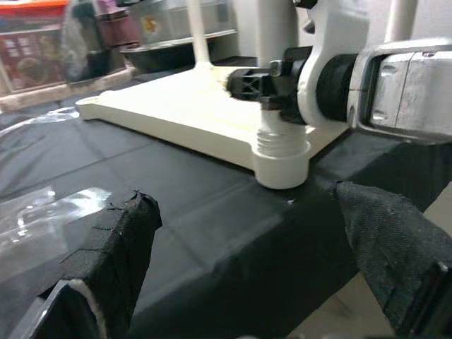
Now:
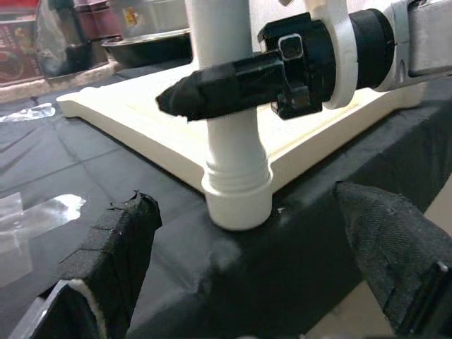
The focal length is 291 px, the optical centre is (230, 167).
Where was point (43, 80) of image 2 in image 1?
[65, 85]
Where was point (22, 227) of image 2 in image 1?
[56, 215]
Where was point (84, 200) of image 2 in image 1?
[109, 193]
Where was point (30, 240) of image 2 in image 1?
[63, 226]
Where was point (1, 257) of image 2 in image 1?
[39, 239]
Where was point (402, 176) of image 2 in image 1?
[408, 175]
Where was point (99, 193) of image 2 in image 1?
[123, 187]
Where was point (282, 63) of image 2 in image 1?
moved
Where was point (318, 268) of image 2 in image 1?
[325, 257]
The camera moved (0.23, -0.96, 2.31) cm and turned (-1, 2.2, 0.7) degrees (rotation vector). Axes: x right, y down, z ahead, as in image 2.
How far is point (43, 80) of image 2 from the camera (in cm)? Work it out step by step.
Match in image 1: (65, 85)
Lens distortion: small
Corrected for the turn = (65, 85) rotated by (1, -2.2, -0.7) degrees = (48, 80)
Parallax in x = 48 - 43 = 5 px, too small to triangulate
Depth by eye ~ 107.5 cm
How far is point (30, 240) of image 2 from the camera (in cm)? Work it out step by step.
Match in image 1: (63, 226)
Lens distortion: small
Corrected for the turn = (63, 226) rotated by (1, -2.2, -0.7) degrees = (49, 224)
Parallax in x = 49 - 30 = 19 px
Pixels from centre = 49 - 230 = -181 px
Depth = (focal length * move right - pixels from centre * move ahead) / parallax = (291 * 0.23 - (-181) * 2.31) / 19 = (66.93 - (-418.11)) / 19 = 485.04 / 19 = 25.5 cm
